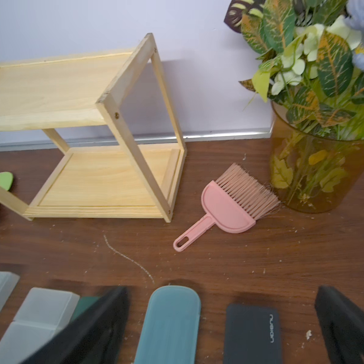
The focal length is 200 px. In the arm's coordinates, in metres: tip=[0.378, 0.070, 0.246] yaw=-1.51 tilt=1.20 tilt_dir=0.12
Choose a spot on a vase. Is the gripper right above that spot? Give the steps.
Vase: pixel (320, 176)
Going straight down, the gripper lands at: (237, 349)
Gap right in the picture ~ 0.136 m
Gap up in the picture ~ 0.179 m
Picture right, in the arm's axes = (cos(yaw), sin(yaw)) = (cos(-1.51), sin(-1.51)) = (0.061, -0.998)
Picture up, in the arm's axes = (-sin(yaw), cos(yaw)) = (0.998, 0.061)
Move = gap right * picture right + gap up * picture up = 0.136 * (0.061, -0.998) + 0.179 * (0.998, 0.061) = (0.187, -0.125) m
Target = tip + move = (0.378, 0.070) + (0.187, -0.125) = (0.565, -0.055) m
Length of the move = sqrt(0.187**2 + (-0.125)**2) = 0.225 m
Lined up (within 0.02 m)? 0.225 >= 0.02, so no
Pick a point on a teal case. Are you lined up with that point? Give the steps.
Teal case: pixel (171, 321)
Going straight down, the gripper lands at: (237, 349)
Gap right in the picture ~ -0.088 m
Gap up in the picture ~ 0.028 m
Picture right, in the arm's axes = (cos(yaw), sin(yaw)) = (cos(-1.51), sin(-1.51)) = (0.061, -0.998)
Picture up, in the arm's axes = (-sin(yaw), cos(yaw)) = (0.998, 0.061)
Move = gap right * picture right + gap up * picture up = -0.088 * (0.061, -0.998) + 0.028 * (0.998, 0.061) = (0.023, 0.090) m
Target = tip + move = (0.378, 0.070) + (0.023, 0.090) = (0.401, 0.160) m
Length of the move = sqrt(0.023**2 + 0.090**2) = 0.093 m
Lined up (within 0.02 m)? 0.093 >= 0.02, so no
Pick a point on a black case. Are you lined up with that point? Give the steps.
Black case: pixel (251, 334)
Going straight down, the gripper lands at: (237, 349)
Gap right in the picture ~ 0.020 m
Gap up in the picture ~ 0.014 m
Picture right, in the arm's axes = (cos(yaw), sin(yaw)) = (cos(-1.51), sin(-1.51)) = (0.061, -0.998)
Picture up, in the arm's axes = (-sin(yaw), cos(yaw)) = (0.998, 0.061)
Move = gap right * picture right + gap up * picture up = 0.020 * (0.061, -0.998) + 0.014 * (0.998, 0.061) = (0.015, -0.019) m
Target = tip + move = (0.378, 0.070) + (0.015, -0.019) = (0.393, 0.051) m
Length of the move = sqrt(0.015**2 + (-0.019)**2) = 0.024 m
Lined up (within 0.02 m)? 0.024 >= 0.02, so no
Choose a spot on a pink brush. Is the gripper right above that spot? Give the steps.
Pink brush: pixel (228, 205)
Going straight down, the gripper lands at: (237, 349)
Gap right in the picture ~ -0.001 m
Gap up in the picture ~ 0.207 m
Picture right, in the arm's axes = (cos(yaw), sin(yaw)) = (cos(-1.51), sin(-1.51)) = (0.061, -0.998)
Picture up, in the arm's axes = (-sin(yaw), cos(yaw)) = (0.998, 0.061)
Move = gap right * picture right + gap up * picture up = -0.001 * (0.061, -0.998) + 0.207 * (0.998, 0.061) = (0.207, 0.014) m
Target = tip + move = (0.378, 0.070) + (0.207, 0.014) = (0.585, 0.084) m
Length of the move = sqrt(0.207**2 + 0.014**2) = 0.207 m
Lined up (within 0.02 m)? 0.207 >= 0.02, so no
